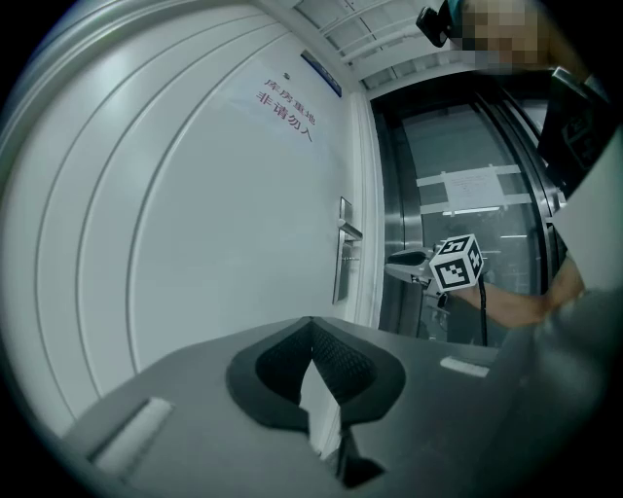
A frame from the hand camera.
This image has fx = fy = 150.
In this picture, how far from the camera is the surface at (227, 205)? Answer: approx. 207 millimeters
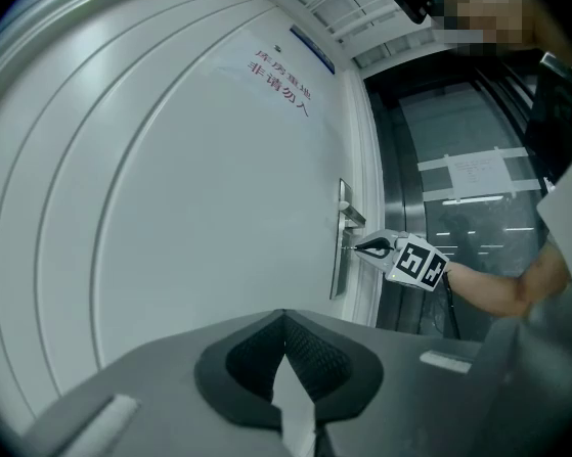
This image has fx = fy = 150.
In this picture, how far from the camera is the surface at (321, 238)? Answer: approx. 340 millimeters
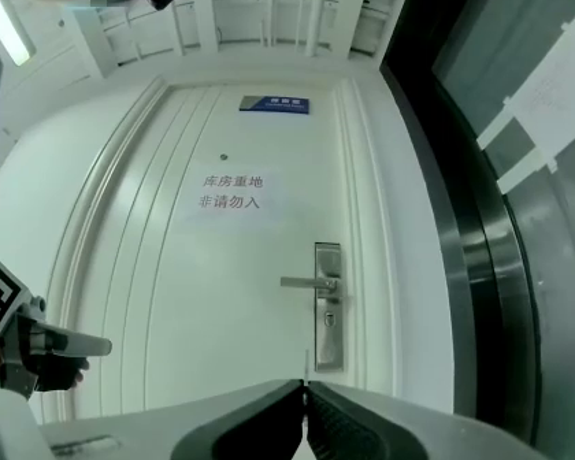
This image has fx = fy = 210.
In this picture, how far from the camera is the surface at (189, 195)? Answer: approx. 628 millimeters
